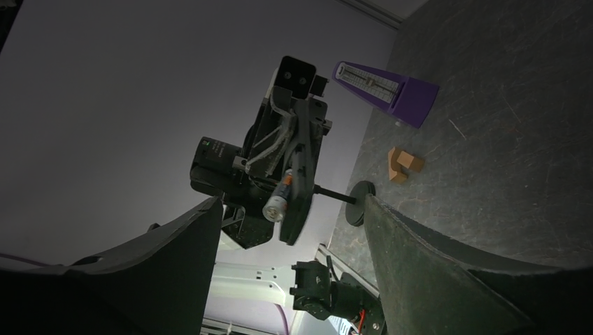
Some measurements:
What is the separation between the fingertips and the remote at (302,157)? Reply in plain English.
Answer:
Distance is 0.042 m.
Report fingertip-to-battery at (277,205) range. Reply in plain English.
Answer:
I'd put it at 0.009 m.
